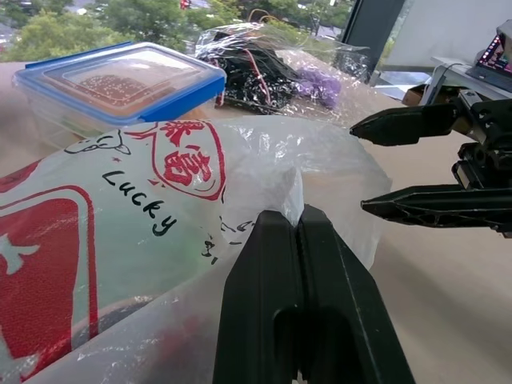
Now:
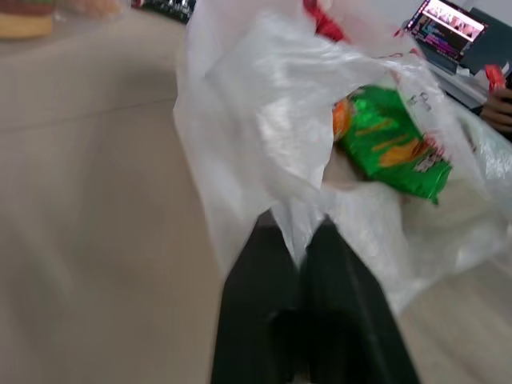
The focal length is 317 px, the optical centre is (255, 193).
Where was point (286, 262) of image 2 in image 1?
on the gripper
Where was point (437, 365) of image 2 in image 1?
out of view
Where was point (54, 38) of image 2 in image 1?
hidden
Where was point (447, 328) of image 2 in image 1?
out of view
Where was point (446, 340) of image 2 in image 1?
out of view
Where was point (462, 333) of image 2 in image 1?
out of view
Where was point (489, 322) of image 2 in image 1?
out of view
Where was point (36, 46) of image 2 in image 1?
hidden
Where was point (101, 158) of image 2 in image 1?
hidden
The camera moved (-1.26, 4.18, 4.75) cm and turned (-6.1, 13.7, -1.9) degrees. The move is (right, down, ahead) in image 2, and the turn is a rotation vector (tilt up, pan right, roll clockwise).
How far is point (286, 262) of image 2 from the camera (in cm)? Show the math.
In image 1: it moves with the camera, so can't triangulate
Depth by eye ≈ 6.5 cm
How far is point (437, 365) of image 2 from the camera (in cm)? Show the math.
In image 1: out of view, so can't triangulate
Depth by eye ≈ 18.4 cm
